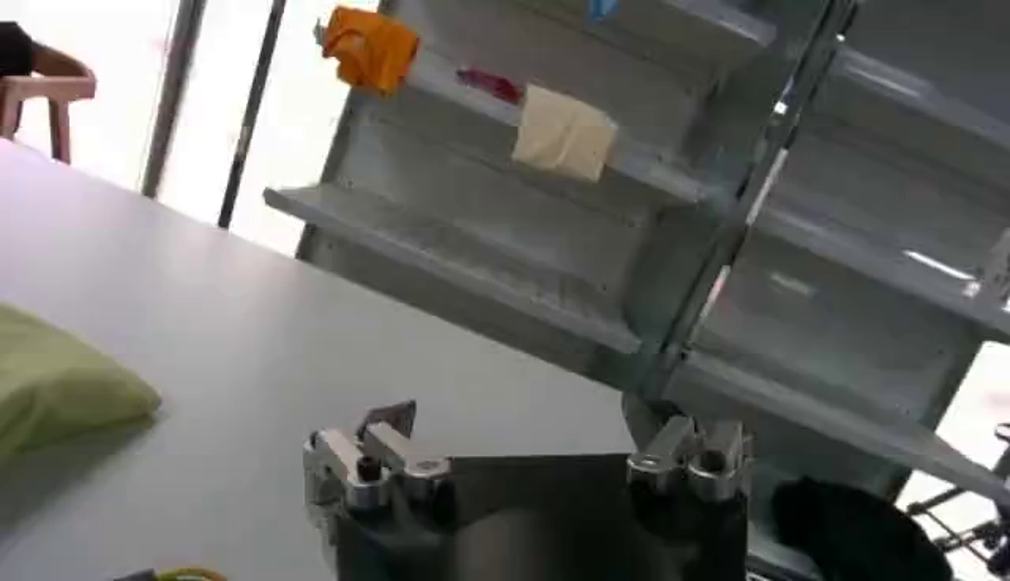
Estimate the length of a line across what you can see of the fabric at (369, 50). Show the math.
Physical size ≈ 18.7 cm
Edges: (324, 38), (410, 62)
Size in pixels = sqrt((410 - 324)^2 + (62 - 38)^2) = 89 px
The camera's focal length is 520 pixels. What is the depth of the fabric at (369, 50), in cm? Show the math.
Distance = focal length * physical size / size in pixels = 520 * 18.7 / 89 = 109.3 cm
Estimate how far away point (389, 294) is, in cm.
155.3
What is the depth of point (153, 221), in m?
0.57
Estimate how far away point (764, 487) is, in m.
1.56
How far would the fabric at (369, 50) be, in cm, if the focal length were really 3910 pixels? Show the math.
Distance = focal length * physical size / size in pixels = 3910 * 18.7 / 89 = 821.5 cm
